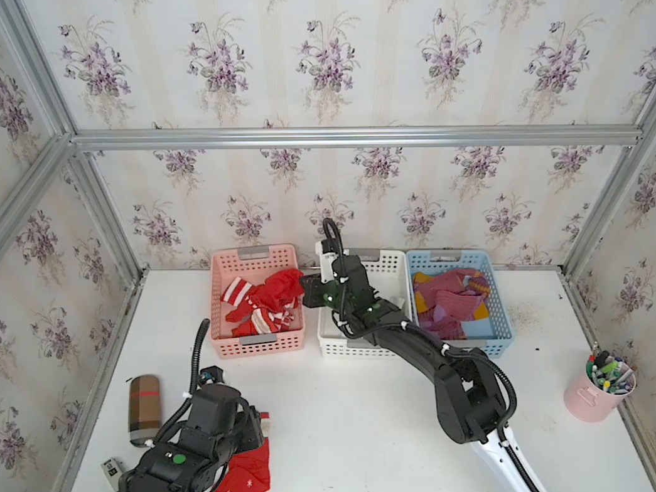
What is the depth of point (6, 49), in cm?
78.9
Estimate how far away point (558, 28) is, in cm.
84.8
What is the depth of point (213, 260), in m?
1.13
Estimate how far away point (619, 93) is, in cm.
93.1
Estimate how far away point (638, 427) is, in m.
0.99
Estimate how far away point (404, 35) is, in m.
0.86
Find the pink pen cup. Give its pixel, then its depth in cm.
(592, 394), 88.0 cm
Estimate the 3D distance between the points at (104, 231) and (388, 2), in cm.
80.2
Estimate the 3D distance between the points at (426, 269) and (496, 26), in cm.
54.2
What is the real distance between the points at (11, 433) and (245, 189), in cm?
67.2
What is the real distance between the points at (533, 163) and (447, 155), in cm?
20.1
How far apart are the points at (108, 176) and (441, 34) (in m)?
0.77
